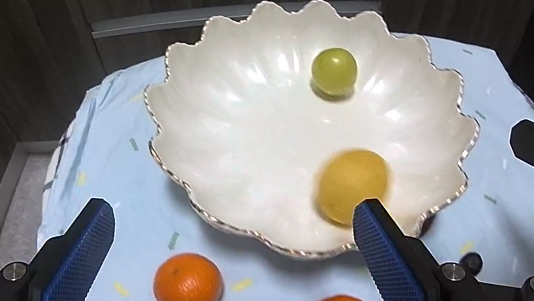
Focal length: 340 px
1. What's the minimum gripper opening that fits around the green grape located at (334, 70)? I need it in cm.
About 4.7 cm.
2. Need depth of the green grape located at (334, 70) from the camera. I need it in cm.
About 32.2 cm.
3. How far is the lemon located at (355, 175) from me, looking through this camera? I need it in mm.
About 223 mm.
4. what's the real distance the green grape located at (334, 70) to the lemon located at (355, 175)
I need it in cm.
About 13.1 cm.
